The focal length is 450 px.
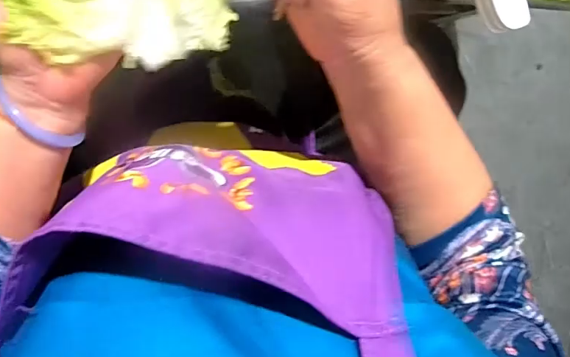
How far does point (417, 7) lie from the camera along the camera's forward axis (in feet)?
1.44

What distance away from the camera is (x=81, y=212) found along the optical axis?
0.584ft

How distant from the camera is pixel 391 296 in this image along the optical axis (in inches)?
8.77

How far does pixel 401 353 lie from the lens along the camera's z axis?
0.640 ft

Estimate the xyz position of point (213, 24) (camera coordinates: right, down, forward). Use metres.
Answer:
(-0.040, -0.090, 0.252)

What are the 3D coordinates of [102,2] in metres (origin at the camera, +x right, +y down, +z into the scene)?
(-0.105, -0.103, 0.236)

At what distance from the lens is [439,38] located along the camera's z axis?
1.523 feet

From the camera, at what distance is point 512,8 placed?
0.945 ft

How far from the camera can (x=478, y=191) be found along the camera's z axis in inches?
11.98

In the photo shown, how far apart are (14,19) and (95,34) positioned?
0.05m

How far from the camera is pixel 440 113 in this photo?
28.2 centimetres

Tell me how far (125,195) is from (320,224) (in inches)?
4.21

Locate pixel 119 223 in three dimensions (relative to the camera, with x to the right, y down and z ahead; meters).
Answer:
(-0.067, 0.019, 0.177)

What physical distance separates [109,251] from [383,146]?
0.579 ft

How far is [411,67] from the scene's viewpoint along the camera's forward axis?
262 mm
